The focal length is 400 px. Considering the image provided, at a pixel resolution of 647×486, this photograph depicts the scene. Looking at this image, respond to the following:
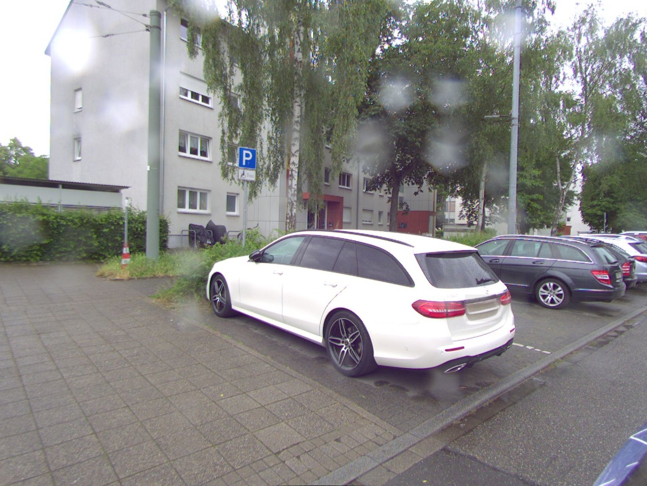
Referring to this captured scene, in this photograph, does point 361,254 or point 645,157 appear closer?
point 361,254

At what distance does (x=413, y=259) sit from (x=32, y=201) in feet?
42.0

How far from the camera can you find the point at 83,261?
39.7 feet

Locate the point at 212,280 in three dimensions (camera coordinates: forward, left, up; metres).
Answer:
(6.73, 1.86, -0.60)

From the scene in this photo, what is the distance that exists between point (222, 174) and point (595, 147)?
96.0 ft

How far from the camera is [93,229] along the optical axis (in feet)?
40.3

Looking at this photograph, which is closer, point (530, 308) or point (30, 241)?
point (530, 308)

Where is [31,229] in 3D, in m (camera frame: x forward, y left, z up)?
(11.21, 8.21, 0.38)

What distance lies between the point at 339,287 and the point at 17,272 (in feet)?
29.6

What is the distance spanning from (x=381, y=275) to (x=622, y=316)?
20.5ft

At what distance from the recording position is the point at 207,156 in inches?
817

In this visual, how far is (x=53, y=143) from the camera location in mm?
23743

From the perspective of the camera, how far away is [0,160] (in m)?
63.4

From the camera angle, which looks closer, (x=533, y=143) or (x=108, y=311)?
(x=108, y=311)

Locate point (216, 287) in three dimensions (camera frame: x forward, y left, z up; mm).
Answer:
(6607, 1765, -706)

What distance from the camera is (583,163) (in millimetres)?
26479

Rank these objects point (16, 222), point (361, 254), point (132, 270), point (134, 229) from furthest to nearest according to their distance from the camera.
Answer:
point (134, 229), point (16, 222), point (132, 270), point (361, 254)

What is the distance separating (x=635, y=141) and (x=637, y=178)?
15.6ft

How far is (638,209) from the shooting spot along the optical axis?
58.0 metres

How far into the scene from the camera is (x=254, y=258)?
571 centimetres

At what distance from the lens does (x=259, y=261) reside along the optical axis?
5.71m

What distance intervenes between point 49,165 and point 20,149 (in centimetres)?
5504

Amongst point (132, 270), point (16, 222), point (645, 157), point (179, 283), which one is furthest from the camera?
point (645, 157)
